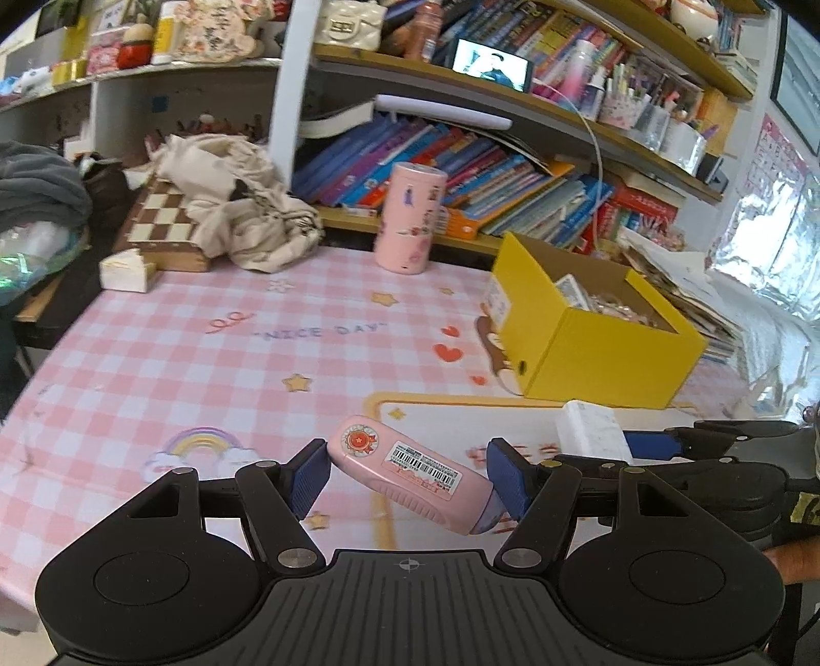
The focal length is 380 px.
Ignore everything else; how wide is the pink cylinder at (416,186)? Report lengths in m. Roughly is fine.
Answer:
Approximately 0.08 meters
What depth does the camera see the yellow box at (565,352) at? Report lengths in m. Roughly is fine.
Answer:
Approximately 0.37 meters
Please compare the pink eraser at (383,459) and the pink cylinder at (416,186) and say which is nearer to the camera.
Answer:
The pink eraser
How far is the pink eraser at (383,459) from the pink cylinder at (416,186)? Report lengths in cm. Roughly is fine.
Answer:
Approximately 46 centimeters
